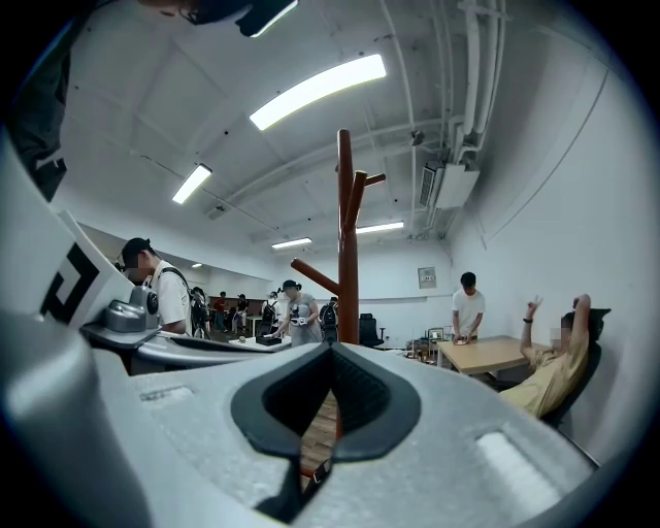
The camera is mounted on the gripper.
Give me the range from the camera to the surface at 422,333. Answer in m. Digits only. -> 3.55
Please tell me the depth of the surface at 442,240 as seen from the camera. Answer in m. Digits only. -> 3.88
Depth reading at the surface at 368,142? Answer in m. Digits only. -> 1.92
which is nearer, the surface at 393,258 or the surface at 419,331 -> surface at 419,331
Estimate how far the surface at 435,230 lies from the surface at 368,142 in the physical scene. Answer in m. Digits only. -> 3.08
What depth would a depth sensor at the camera report for the surface at 404,169? Answer in m. Digits only. -> 2.32
What depth does the camera see the surface at 435,230 at? Answer in m. Digits only. -> 3.79
Length of the straight line joining the surface at 393,258 and the surface at 404,169? Answer in m. Digits only. -> 2.51
